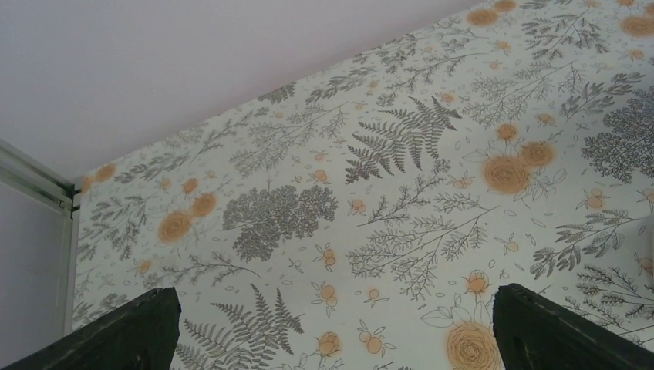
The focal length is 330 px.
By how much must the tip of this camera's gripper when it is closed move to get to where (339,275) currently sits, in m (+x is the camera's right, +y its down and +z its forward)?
(0.009, 0.052, 0.220)

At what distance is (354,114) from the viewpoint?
420 millimetres

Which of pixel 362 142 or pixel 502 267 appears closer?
pixel 502 267

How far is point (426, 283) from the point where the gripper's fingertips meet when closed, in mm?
225

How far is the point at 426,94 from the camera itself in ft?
1.358

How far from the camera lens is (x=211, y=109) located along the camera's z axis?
18.79 inches

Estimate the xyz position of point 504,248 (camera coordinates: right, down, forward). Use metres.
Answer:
(0.159, 0.058, 0.299)

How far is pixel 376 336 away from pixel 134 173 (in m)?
0.369

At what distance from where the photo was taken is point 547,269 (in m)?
0.283

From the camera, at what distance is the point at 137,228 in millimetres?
393

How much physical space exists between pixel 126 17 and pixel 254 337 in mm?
352

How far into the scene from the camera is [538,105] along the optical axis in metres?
0.372

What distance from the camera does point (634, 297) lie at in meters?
0.259

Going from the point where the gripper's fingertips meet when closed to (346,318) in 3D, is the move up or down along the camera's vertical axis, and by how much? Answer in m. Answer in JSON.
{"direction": "down", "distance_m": 0.084}

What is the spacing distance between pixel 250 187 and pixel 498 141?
28.2cm

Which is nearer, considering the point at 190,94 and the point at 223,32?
the point at 223,32

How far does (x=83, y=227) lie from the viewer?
0.409 meters

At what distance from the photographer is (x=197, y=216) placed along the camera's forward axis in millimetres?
384

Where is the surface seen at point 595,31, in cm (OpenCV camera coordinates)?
(33.4, -19.1, 41.4)

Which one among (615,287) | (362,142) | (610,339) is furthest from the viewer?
(362,142)

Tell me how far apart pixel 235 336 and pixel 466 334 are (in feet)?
0.660

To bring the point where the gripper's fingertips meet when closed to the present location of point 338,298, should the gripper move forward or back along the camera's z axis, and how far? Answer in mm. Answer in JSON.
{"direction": "forward", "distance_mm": 209}

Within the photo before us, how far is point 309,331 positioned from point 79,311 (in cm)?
25.2

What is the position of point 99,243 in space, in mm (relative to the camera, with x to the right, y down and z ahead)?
(-270, 71, 391)

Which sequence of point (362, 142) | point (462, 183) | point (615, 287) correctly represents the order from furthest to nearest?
point (362, 142)
point (462, 183)
point (615, 287)

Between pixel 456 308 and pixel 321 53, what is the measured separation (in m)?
0.367

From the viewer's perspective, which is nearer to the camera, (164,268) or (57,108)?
(164,268)
